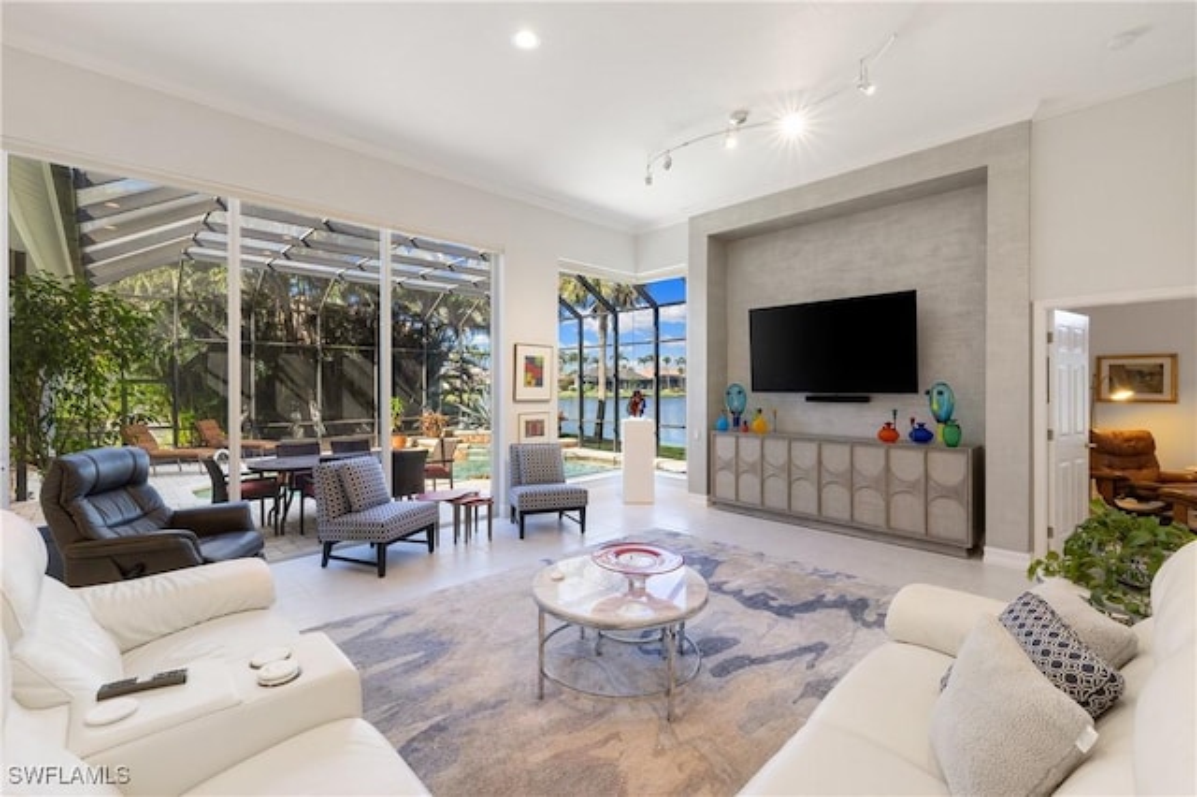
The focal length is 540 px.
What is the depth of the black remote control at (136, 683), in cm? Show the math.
Edges: (95, 693), (187, 674)
Actual size parallel to the image plane ≈ 25.4 cm
Size in pixels = √((187 − 95)² + (693 − 674)²) = 94 px
Distance from the camera = focal length × actual size ÷ size in pixels = 540 × 25.4 ÷ 94 = 145.9 cm
